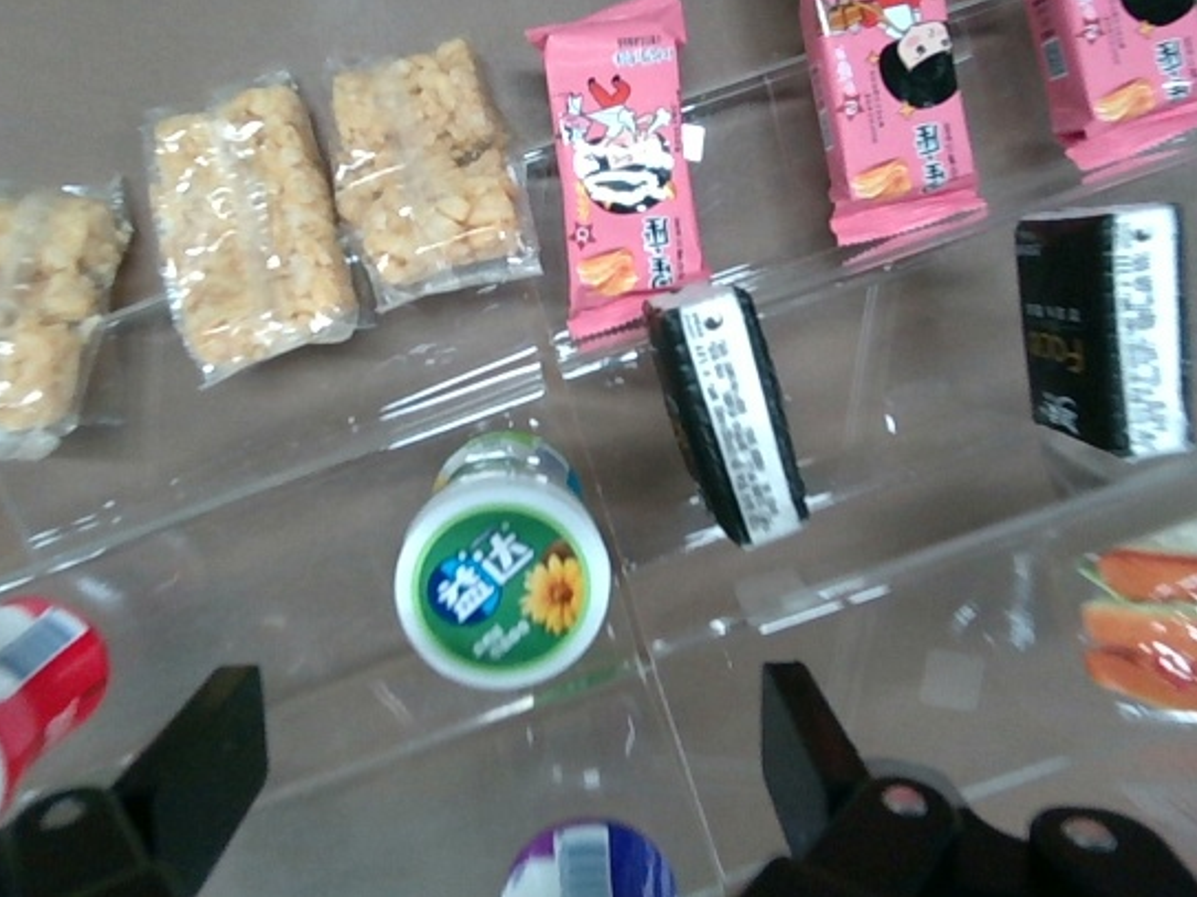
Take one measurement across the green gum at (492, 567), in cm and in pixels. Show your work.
True size ≈ 5.5 cm
Opposite edges: (398, 611), (594, 520)
Size in pixels = √((594 − 398)² + (611 − 520)²) = 216 px
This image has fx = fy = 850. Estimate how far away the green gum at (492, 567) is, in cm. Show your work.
Distance = focal length × true size ÷ size in pixels = 850 × 5.5 ÷ 216 = 21.6 cm
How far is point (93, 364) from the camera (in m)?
0.367
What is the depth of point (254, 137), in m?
0.337
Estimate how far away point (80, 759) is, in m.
0.390
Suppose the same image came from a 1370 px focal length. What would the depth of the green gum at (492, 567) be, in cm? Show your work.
Distance = focal length × true size ÷ size in pixels = 1370 × 5.5 ÷ 216 = 34.9 cm
